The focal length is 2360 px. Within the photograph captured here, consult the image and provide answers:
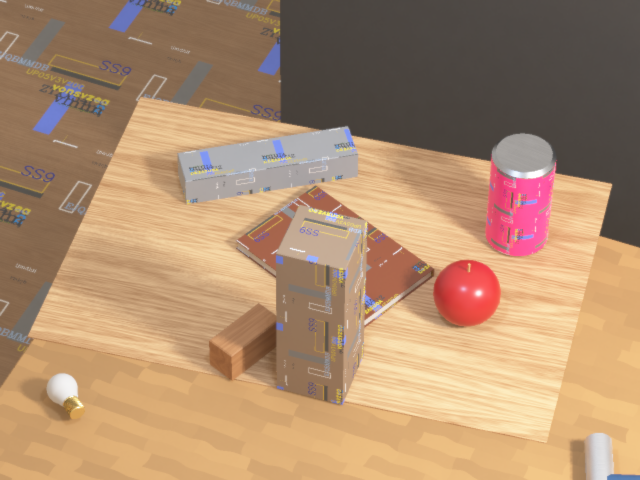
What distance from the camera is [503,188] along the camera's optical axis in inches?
94.78

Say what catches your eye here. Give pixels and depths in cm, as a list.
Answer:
- block (243,342): 233.5 cm
- box (320,303): 223.4 cm

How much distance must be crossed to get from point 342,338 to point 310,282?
7.4cm

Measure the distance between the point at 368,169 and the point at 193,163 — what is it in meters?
0.193

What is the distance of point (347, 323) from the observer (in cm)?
225.8

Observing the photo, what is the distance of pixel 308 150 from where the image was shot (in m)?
2.534

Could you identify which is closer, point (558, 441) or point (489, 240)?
point (558, 441)

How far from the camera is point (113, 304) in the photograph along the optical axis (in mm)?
2422

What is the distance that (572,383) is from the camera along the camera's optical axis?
7.722 ft

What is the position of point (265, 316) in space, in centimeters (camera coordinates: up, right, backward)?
(-7.6, -5.4, -236.0)

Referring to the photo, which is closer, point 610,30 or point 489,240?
point 489,240

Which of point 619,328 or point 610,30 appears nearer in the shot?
point 619,328

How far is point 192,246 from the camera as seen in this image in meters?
2.481

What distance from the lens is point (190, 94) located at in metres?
3.551

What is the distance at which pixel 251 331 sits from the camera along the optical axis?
2345 mm

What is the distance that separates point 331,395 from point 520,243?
28.0 centimetres

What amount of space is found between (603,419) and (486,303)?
165 millimetres

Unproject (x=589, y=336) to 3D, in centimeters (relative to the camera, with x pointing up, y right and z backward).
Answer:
(-9.8, 27.4, -239.8)
